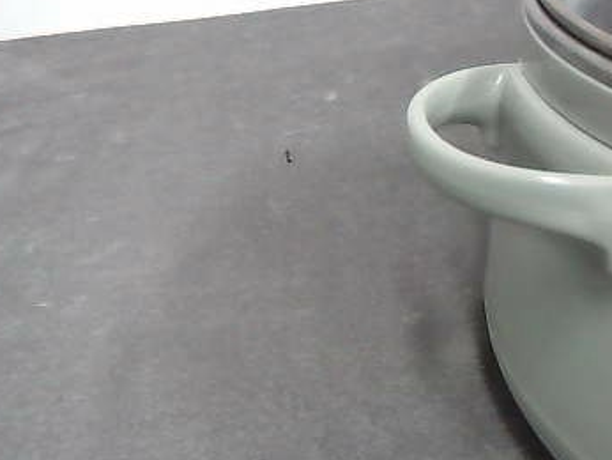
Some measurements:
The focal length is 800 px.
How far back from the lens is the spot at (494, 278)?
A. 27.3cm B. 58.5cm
A. 27.3cm
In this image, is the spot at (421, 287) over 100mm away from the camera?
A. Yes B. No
A. Yes
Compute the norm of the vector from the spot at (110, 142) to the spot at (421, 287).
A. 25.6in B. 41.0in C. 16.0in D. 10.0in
D. 10.0in
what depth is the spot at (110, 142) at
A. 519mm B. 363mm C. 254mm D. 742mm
A. 519mm
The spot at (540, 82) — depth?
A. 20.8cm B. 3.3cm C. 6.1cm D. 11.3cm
A. 20.8cm
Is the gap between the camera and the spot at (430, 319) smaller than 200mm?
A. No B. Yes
A. No
